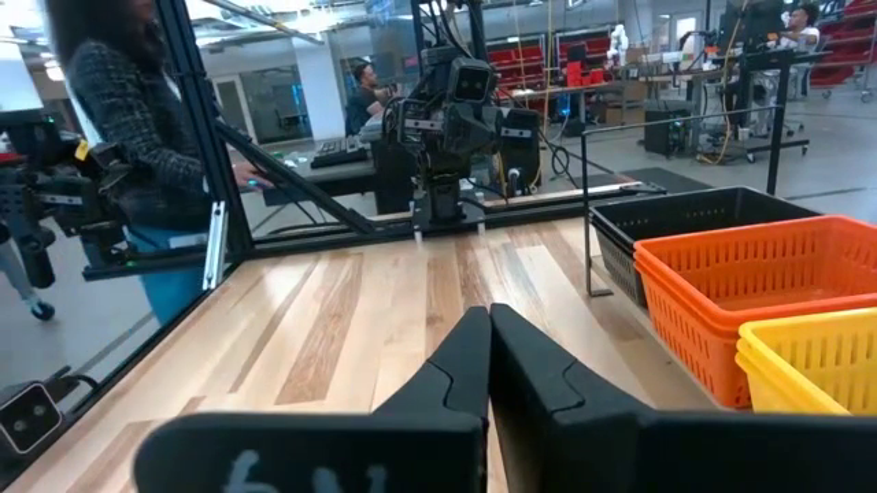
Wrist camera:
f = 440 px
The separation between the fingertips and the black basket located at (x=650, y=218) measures 390 mm.
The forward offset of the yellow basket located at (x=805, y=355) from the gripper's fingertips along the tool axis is 83 mm.
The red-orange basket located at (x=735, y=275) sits 335 mm from the camera.
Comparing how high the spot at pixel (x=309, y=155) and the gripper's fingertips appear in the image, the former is higher.
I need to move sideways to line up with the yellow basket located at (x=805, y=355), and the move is 162 mm right.
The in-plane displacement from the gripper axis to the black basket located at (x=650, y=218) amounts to 195 mm right and 72 mm down.
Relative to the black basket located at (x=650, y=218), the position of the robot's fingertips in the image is lower.
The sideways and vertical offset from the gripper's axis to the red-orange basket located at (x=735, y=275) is 211 mm right and 82 mm down.
